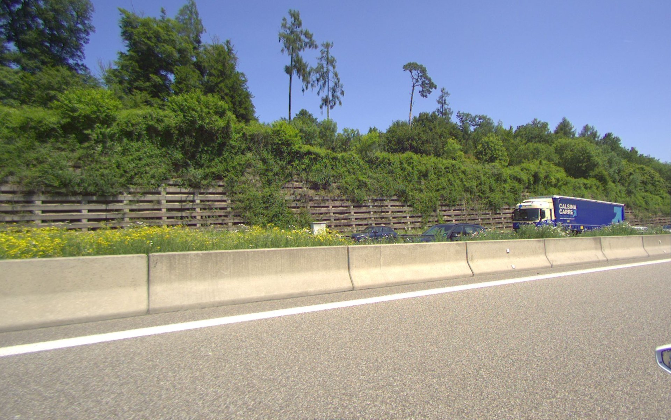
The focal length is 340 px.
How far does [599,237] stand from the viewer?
12.4m

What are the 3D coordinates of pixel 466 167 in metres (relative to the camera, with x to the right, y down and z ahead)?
(16.68, -5.56, 44.61)

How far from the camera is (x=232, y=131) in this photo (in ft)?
97.2

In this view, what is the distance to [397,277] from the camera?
730 centimetres

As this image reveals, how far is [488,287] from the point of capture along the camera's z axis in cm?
703

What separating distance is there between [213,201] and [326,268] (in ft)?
76.2

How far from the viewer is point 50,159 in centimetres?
2259

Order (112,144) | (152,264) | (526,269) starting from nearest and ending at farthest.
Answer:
(152,264) → (526,269) → (112,144)

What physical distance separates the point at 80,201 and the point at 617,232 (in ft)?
97.9

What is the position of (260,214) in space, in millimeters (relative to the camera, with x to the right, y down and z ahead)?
(-6586, 191, 29172)

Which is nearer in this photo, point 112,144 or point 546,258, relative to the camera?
point 546,258

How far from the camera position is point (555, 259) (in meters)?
10.5

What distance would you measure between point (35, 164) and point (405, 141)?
5814cm

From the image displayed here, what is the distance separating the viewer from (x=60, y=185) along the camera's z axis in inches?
891

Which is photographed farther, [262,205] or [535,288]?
[262,205]

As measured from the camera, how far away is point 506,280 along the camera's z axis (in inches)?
303

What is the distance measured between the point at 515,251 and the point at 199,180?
24029 mm

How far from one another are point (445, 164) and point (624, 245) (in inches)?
1169

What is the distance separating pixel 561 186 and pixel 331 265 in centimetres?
6197

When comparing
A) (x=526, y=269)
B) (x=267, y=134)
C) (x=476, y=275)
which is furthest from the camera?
(x=267, y=134)

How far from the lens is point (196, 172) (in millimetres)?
27113

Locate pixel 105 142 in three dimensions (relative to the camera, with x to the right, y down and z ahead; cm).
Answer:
(-1676, -483, 2478)

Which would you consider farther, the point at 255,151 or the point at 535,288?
the point at 255,151
